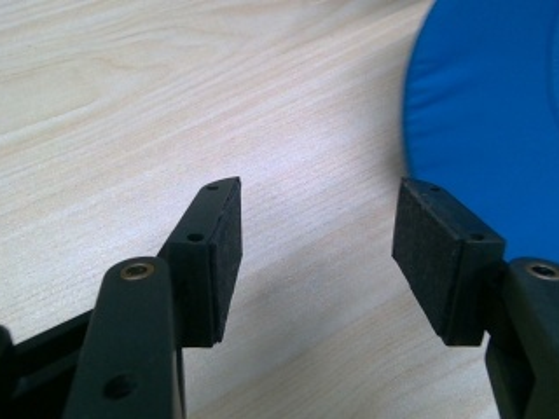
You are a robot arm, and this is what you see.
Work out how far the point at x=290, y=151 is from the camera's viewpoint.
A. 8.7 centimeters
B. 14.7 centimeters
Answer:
B.
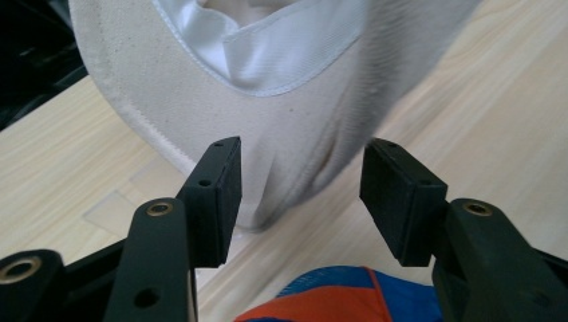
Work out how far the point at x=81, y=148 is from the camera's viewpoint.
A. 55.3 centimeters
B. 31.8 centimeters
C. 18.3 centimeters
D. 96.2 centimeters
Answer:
B.
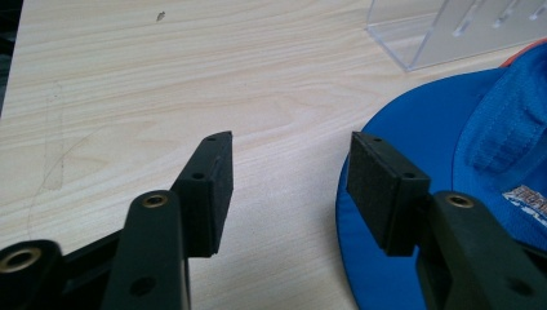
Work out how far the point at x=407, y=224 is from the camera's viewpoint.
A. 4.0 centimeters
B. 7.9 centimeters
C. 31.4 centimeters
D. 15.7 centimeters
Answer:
B.
